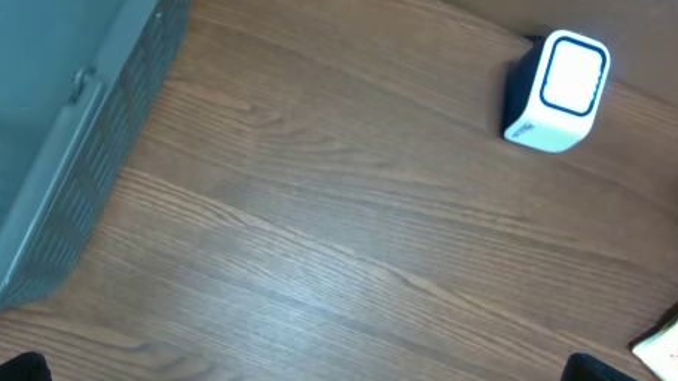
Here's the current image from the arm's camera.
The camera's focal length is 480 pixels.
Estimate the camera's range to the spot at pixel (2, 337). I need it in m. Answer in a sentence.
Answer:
The spot at pixel (2, 337) sits about 0.421 m away.
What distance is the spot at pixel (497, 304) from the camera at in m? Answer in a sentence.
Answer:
The camera is 0.579 m from the spot at pixel (497, 304).
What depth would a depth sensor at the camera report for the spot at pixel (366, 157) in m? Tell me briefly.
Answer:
Roughly 0.582 m.
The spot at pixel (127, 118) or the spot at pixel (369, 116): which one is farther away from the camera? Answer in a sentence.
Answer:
The spot at pixel (369, 116), it's more distant.
